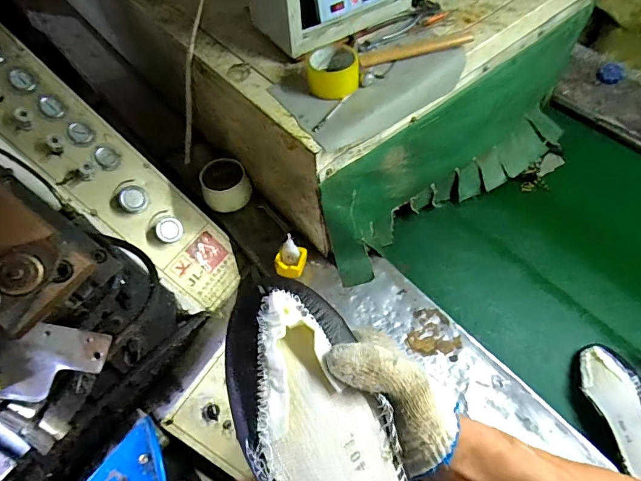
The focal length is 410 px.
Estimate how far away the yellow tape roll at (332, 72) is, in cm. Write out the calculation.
Edges: (333, 44), (333, 100)
Real size ≈ 9.9 cm
Size in the image = 100 - 44 = 56 px
Distance = focal length * real size / size in the image = 410 * 9.9 / 56 = 72.5 cm
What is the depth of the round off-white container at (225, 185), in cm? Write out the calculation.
Edges: (225, 157), (225, 213)
Real size ≈ 13.8 cm
Size in the image = 213 - 157 = 56 px
Distance = focal length * real size / size in the image = 410 * 13.8 / 56 = 101.0 cm
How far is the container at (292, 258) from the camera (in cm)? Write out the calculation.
Edges: (294, 240), (277, 273)
Real size ≈ 8.3 cm
Size in the image = sqrt((294 - 277)^2 + (273 - 240)^2) = 37 px
Distance = focal length * real size / size in the image = 410 * 8.3 / 37 = 92.0 cm
